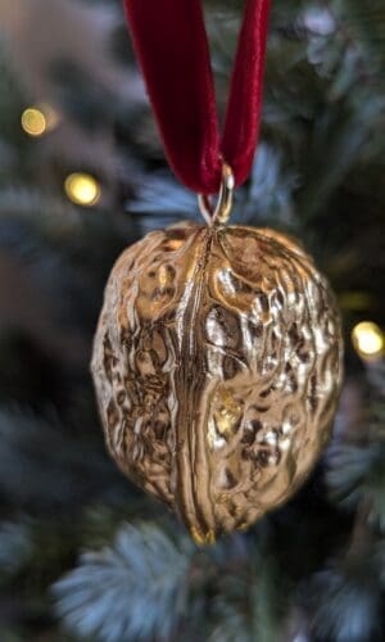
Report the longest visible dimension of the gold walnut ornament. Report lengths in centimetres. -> 5 cm
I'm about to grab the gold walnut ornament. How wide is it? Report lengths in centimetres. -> 3 cm
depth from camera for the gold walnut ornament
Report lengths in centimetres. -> 17 cm
